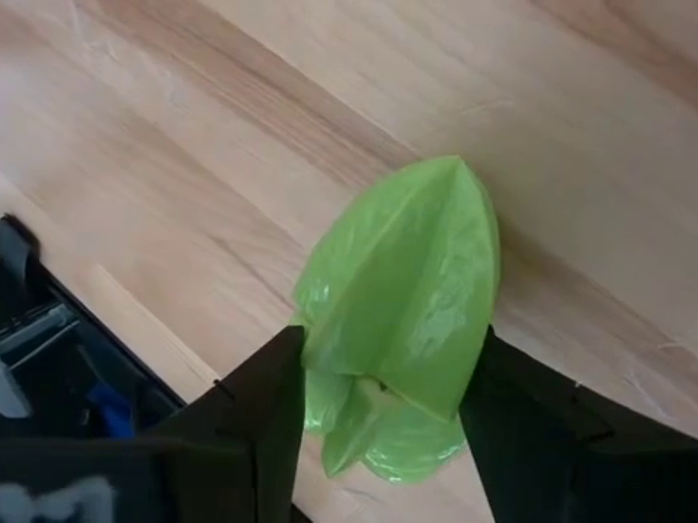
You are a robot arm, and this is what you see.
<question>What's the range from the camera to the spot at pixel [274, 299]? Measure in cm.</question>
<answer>roughly 16cm</answer>
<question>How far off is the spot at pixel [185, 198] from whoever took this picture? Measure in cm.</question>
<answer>roughly 16cm</answer>
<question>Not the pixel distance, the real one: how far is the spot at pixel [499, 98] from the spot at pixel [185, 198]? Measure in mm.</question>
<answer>roughly 105mm</answer>
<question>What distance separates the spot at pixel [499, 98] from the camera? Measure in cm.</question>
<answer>roughly 10cm</answer>
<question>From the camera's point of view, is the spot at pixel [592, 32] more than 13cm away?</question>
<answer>no</answer>
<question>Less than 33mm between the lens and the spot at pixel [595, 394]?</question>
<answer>no</answer>
